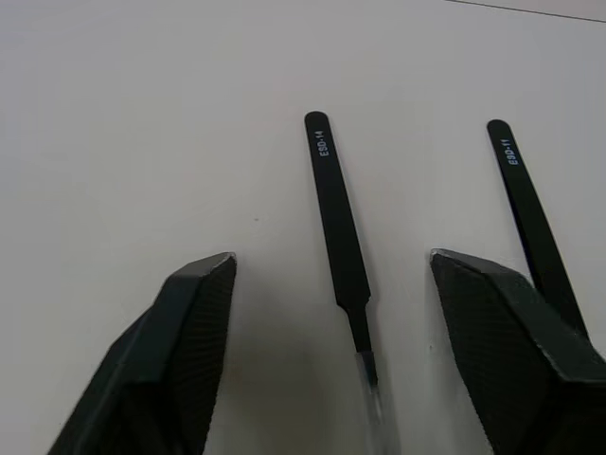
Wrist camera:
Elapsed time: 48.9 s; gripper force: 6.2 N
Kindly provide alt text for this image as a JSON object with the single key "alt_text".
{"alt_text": "Black tweezers on a pale surface, seen from a camera between two dark gripper fingers"}

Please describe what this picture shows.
Two black tweezers lie on a pale, plain surface, viewed between the dark fingers of a gripper.

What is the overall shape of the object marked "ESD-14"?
Long and slender, with a rounded end

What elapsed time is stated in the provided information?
The stated elapsed time is 48.9 s.

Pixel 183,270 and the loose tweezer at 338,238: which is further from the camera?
loose tweezer at 338,238

